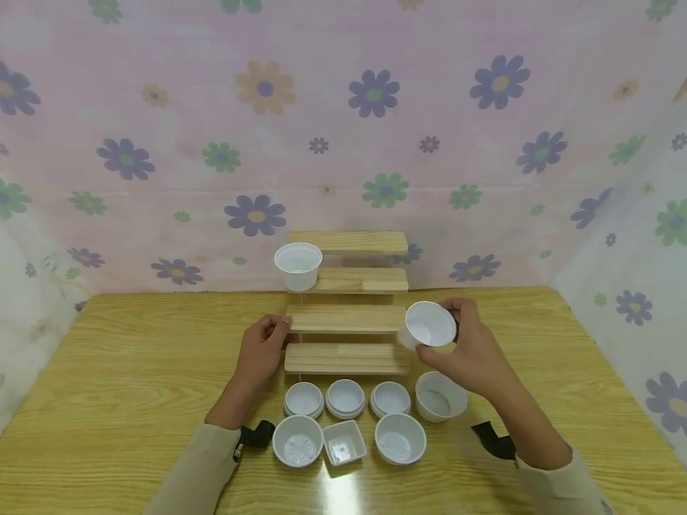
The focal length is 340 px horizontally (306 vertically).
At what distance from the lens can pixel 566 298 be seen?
2.405ft

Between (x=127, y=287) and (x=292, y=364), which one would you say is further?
(x=127, y=287)

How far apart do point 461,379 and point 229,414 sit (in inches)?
11.88

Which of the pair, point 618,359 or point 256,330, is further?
point 618,359

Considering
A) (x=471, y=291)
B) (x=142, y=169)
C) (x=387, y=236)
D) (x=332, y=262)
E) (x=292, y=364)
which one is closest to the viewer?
(x=142, y=169)

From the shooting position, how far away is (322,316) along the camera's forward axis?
1.906 ft

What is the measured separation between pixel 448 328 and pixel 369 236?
20.7 cm

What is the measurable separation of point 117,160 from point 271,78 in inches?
9.93

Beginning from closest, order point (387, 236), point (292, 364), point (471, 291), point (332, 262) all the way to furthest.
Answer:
point (292, 364) < point (387, 236) < point (332, 262) < point (471, 291)

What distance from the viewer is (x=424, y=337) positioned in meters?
0.503

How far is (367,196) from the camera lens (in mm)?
542

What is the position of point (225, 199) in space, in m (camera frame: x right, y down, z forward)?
(-0.185, -0.101, 0.522)

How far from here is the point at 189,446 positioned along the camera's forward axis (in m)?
0.416

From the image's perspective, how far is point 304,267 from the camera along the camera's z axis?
0.537m

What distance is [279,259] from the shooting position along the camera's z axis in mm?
531

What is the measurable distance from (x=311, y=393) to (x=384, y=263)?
0.957ft

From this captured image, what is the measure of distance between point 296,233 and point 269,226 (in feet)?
0.158

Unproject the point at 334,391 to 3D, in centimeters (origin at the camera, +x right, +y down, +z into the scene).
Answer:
(-1.4, 23.4, 53.5)

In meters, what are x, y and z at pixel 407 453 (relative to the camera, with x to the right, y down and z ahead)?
(0.093, 0.316, 0.503)

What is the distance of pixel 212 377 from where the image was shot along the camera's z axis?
0.576 metres

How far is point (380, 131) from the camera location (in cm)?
46.3

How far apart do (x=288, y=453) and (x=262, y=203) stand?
1.371 ft

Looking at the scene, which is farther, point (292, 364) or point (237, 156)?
point (292, 364)
